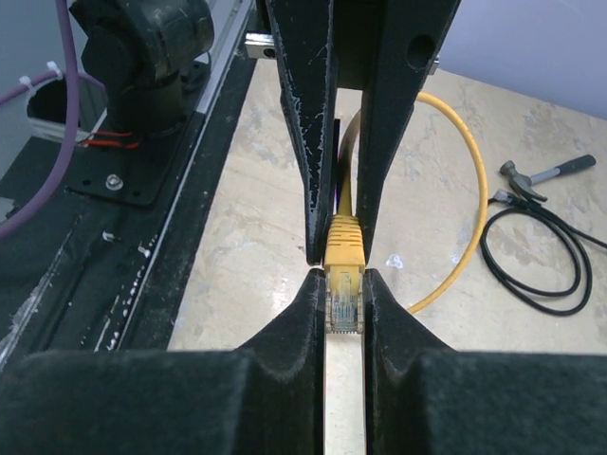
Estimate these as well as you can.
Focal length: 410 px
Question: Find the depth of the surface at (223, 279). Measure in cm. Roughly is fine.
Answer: approx. 36 centimeters

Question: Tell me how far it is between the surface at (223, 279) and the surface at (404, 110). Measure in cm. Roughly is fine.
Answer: approx. 26 centimeters

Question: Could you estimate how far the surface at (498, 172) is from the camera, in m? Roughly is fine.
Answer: approx. 0.49 meters

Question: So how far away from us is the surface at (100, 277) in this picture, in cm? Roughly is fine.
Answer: approx. 33 centimeters

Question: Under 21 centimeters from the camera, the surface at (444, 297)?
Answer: no

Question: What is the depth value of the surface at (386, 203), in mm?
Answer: approx. 431 millimeters

